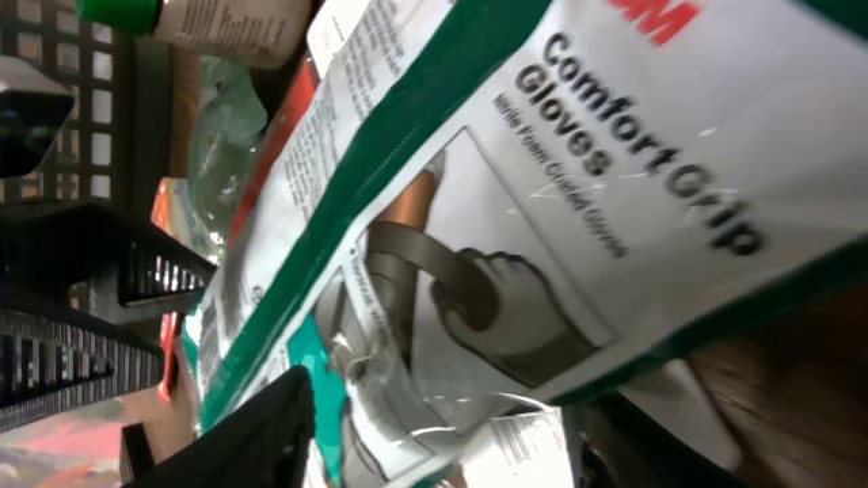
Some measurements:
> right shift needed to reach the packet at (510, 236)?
Yes.
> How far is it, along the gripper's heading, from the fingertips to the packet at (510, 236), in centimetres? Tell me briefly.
Looking down the gripper's axis, the fingertips are behind the packet at (510, 236) by 0.9 centimetres.
